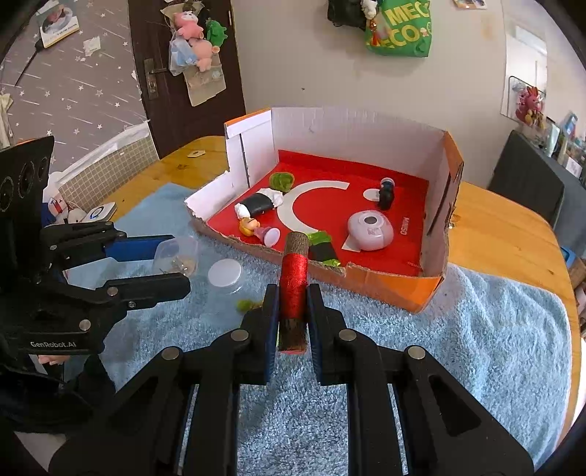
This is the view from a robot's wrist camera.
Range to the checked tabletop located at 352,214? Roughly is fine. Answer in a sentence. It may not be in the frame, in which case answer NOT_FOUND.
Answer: NOT_FOUND
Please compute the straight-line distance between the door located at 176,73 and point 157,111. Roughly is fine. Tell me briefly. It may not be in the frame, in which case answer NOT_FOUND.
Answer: Somewhere around 25 cm.
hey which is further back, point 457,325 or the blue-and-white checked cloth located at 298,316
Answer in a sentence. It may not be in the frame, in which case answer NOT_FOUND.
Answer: NOT_FOUND
